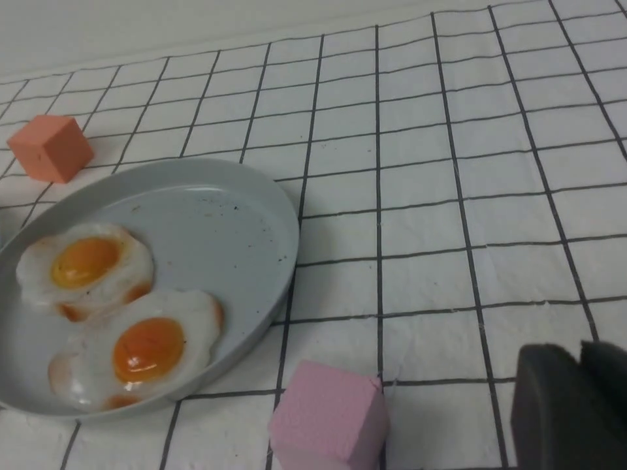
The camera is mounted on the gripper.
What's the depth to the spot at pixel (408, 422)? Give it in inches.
Looks like 9.8 inches.
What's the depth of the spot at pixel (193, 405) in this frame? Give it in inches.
It's about 11.0 inches away.
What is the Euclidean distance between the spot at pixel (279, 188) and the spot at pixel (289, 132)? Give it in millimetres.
About 86 millimetres.
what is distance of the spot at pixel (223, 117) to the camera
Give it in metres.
0.464 metres from the camera.
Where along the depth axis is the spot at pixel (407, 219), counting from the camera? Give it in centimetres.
I'd say 34.0 centimetres.
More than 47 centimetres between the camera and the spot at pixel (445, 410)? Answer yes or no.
No.
